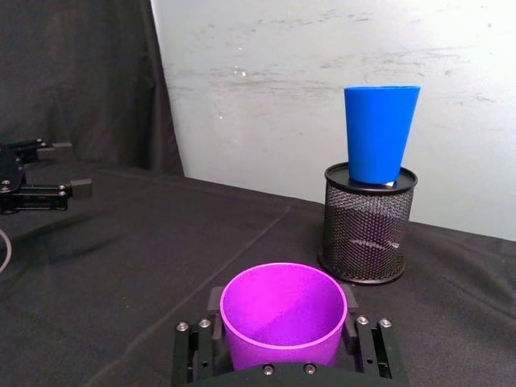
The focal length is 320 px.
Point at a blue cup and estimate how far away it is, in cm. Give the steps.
Location: (379, 110)
Endpoints: (382, 86), (382, 184)
Size in the image = 184 - 86 = 98 px
Physical size ≈ 8.4 cm
Depth = focal length × physical size / size in the image = 320 × 8.4 / 98 = 27.4 cm
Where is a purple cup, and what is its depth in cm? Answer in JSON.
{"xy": [284, 310], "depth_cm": 16.5}
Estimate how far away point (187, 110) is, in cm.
94.8
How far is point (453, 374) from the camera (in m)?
0.207
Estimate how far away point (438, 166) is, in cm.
61.8
